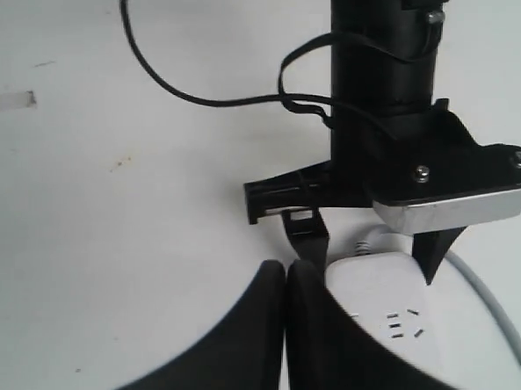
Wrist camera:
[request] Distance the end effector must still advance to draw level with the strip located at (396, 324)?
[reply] 5.2 in.
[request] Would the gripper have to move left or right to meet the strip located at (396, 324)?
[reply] Right.
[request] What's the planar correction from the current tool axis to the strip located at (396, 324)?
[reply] Right 3.0 in, down 4.1 in.
